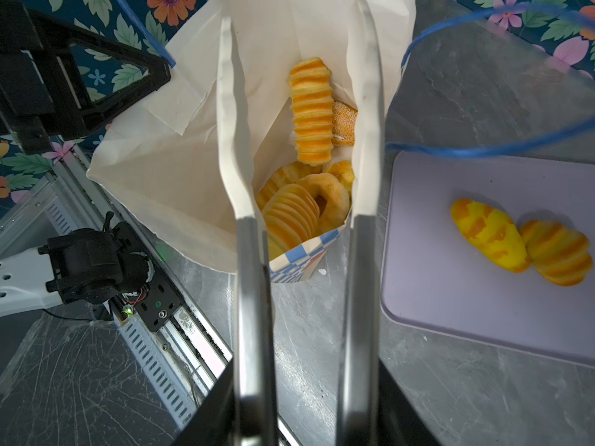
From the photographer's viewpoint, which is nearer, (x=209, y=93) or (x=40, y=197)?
(x=209, y=93)

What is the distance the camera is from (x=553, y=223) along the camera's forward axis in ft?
1.109

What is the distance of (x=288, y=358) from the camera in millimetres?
400

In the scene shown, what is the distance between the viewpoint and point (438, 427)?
1.150ft

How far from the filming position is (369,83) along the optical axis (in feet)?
0.276

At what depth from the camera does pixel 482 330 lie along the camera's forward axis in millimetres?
360

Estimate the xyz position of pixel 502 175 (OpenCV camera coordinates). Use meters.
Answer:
(0.330, -0.072, 0.393)

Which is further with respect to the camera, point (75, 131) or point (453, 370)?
point (453, 370)

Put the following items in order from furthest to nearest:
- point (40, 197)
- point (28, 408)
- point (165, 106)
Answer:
point (40, 197) → point (28, 408) → point (165, 106)

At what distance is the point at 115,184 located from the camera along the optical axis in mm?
199

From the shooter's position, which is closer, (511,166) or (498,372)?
(498,372)

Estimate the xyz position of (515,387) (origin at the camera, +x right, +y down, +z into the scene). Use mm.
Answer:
(302, 213, 343)

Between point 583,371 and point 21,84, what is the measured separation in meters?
0.621

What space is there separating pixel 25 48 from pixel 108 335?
0.462 m

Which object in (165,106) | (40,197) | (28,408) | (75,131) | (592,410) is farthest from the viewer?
(40,197)

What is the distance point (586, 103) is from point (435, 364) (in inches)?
18.59

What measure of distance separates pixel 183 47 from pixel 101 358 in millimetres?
491

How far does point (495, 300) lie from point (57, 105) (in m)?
0.515

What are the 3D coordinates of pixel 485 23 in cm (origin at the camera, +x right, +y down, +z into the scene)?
(36.4, -36.3, 46.2)

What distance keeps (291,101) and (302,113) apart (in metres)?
0.043

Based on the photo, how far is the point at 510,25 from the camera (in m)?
0.447

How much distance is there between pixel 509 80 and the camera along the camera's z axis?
422 millimetres

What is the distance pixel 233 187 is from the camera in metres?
0.081
